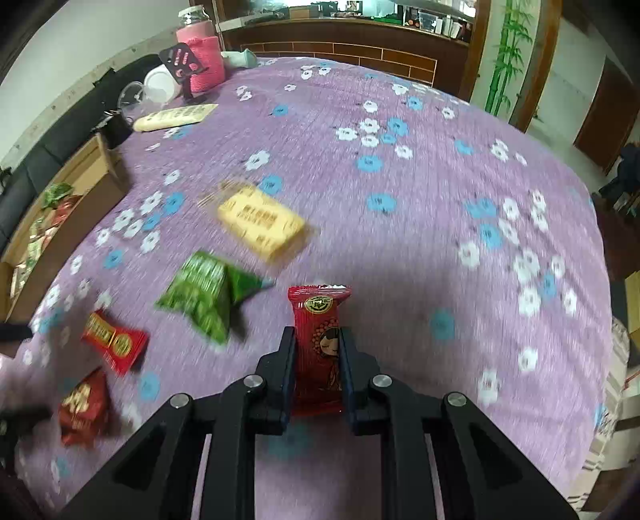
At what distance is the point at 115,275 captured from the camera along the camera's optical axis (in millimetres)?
151

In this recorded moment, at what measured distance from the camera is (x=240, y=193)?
0.17 meters

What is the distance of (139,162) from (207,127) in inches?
3.77

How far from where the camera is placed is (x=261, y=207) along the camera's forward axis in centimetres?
16.0

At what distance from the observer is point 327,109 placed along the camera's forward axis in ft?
0.78

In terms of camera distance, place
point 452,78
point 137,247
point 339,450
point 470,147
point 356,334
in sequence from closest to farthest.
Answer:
point 339,450 → point 356,334 → point 137,247 → point 470,147 → point 452,78

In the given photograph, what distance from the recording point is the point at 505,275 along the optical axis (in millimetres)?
134

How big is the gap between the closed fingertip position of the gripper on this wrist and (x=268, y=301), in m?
0.04

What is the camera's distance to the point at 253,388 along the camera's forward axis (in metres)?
0.07

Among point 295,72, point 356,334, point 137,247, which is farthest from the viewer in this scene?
point 295,72

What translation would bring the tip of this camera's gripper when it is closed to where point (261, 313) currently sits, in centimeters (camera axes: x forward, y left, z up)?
(0.6, 3.2, 1.2)

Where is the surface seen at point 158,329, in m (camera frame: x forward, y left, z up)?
(0.131, 0.102, -0.038)

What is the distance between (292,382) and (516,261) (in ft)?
0.56

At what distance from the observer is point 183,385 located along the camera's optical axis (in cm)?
11.5

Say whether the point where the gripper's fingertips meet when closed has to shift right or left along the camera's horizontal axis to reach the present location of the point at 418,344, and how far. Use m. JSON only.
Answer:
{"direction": "right", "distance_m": 0.054}

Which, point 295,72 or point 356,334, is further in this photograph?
point 295,72

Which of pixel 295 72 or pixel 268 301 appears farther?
pixel 295 72

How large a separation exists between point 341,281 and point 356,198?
0.225ft

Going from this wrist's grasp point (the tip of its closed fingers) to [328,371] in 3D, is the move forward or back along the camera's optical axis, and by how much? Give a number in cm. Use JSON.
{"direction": "back", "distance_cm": 2.4}

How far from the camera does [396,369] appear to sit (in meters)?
0.12

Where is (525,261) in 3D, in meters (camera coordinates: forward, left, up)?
(0.135, -0.155, 0.006)

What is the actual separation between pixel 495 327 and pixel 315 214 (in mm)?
142

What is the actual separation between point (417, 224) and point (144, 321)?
200 millimetres

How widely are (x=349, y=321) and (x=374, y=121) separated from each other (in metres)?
0.21

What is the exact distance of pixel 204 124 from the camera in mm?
247

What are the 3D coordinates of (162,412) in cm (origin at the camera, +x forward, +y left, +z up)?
(5.8, 4.9, -4.5)
